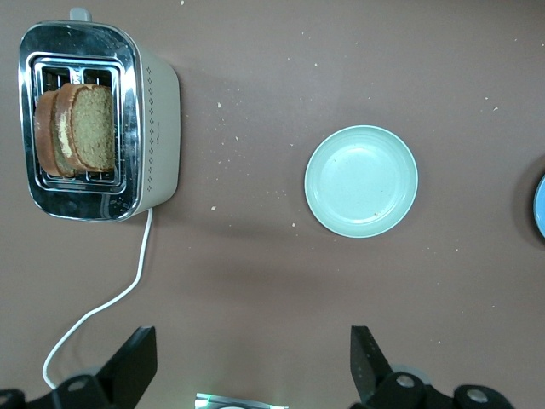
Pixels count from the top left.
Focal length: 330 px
Side of the toaster at (x=77, y=50) with respect to the end effector: left or right? Reply in plain English.
Answer: left
What horizontal-and-vertical displacement aligns the gripper with the bread slice at (x=83, y=114)? Roughly is fine. Reply in plain English.
Answer: Adjust 0.22 m to the left and 0.15 m up.
